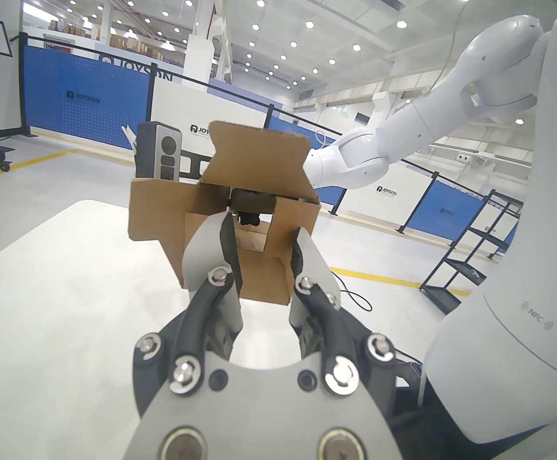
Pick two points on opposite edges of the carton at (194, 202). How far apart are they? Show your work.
True size ≈ 10.7 cm
Edges: (130, 192), (314, 223)
Size in pixels = sqrt((314 - 130)^2 + (223 - 192)^2) = 187 px
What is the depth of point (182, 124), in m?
2.60
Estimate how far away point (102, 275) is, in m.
0.35
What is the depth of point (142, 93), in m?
2.37
